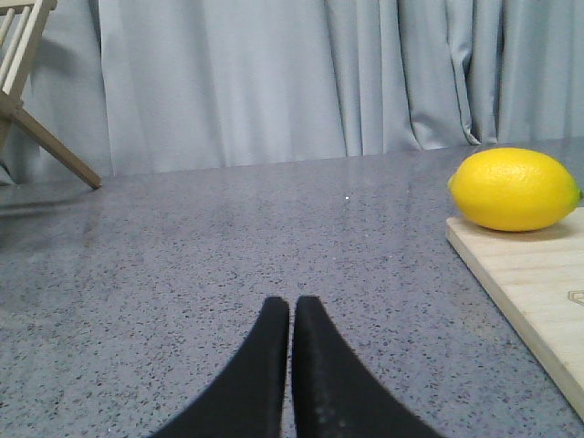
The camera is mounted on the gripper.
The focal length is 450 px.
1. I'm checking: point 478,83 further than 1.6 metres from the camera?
nope
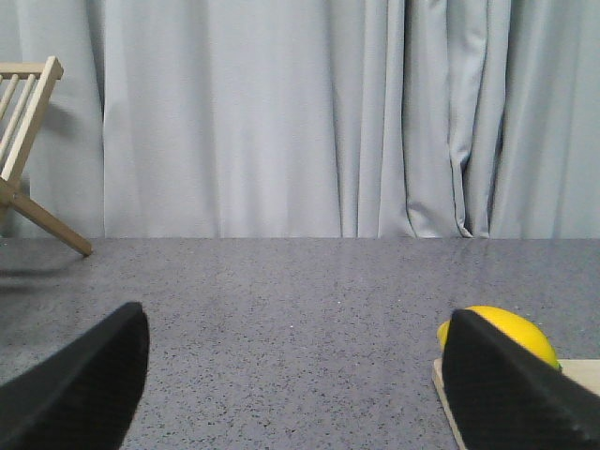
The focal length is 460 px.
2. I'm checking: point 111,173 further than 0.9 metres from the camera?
nope
